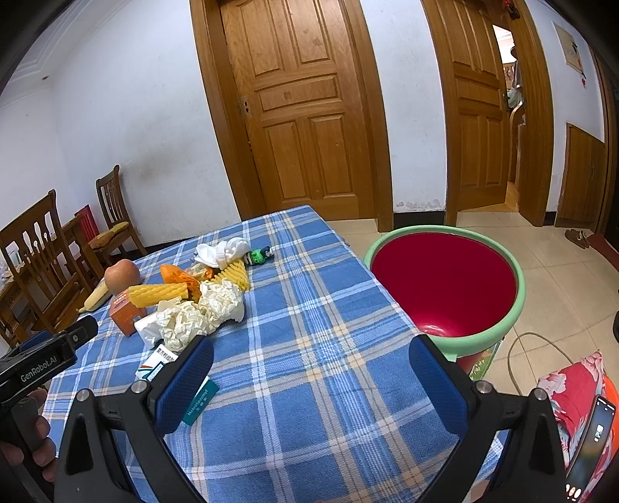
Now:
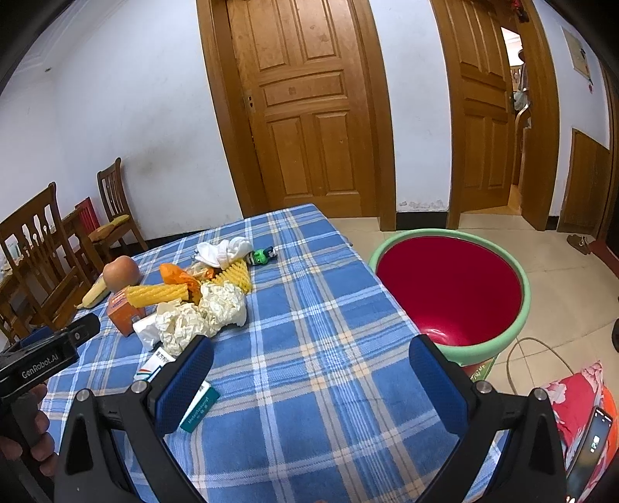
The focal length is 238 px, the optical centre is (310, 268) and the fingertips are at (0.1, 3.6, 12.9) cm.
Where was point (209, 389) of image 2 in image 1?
[209, 381]
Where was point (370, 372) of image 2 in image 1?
[364, 363]
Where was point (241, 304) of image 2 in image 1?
[238, 300]
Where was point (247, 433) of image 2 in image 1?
[245, 424]
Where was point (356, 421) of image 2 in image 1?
[352, 410]
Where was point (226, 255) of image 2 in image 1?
[225, 255]
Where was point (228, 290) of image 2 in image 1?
[226, 287]
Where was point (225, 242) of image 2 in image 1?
[223, 243]
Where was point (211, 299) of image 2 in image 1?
[209, 296]
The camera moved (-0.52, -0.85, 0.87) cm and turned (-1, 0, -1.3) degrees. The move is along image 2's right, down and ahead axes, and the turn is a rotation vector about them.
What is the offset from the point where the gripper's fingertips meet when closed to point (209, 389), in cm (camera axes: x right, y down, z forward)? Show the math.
Same point in image 1: (209, 381)
Lens distortion: too large to triangulate
Estimated depth ~ 16.9 cm
Right of the camera ~ -8.5 cm
Down from the camera ~ 10.1 cm
Offset = (right, down, depth) - fingertips = (-8.5, 10.1, 16.9) - (0.1, 3.6, 12.9) = (-8.6, 6.5, 4.0) cm
Would closing now pinch that exact spot? no
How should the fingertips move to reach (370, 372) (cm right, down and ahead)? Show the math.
Same point in image 1: (364, 363)
Lens distortion: too large to triangulate
Estimated depth ~ 18.0 cm
Right of the camera ~ 5.0 cm
Down from the camera ~ 8.6 cm
Offset = (right, down, depth) - fingertips = (5.0, 8.6, 18.0) - (0.1, 3.6, 12.9) = (4.9, 5.0, 5.1) cm
Would closing now pinch that exact spot? no
